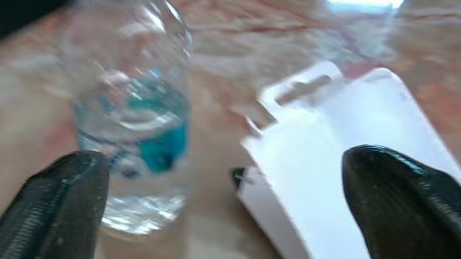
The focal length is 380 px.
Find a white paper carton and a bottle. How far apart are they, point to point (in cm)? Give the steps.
White paper carton: pixel (292, 193), depth ≈ 16.7 cm
Bottle: pixel (125, 37), depth ≈ 14.0 cm
Gap across the image ≈ 9.3 cm
Depth gap = 16.7 - 14.0 = 2.7 cm
Distance = √(gap across the image² + depth gap²) = √(9.3² + 2.7²) = 9.7 cm
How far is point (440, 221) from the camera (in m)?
0.06
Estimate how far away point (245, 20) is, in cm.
45.5
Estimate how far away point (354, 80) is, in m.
0.20
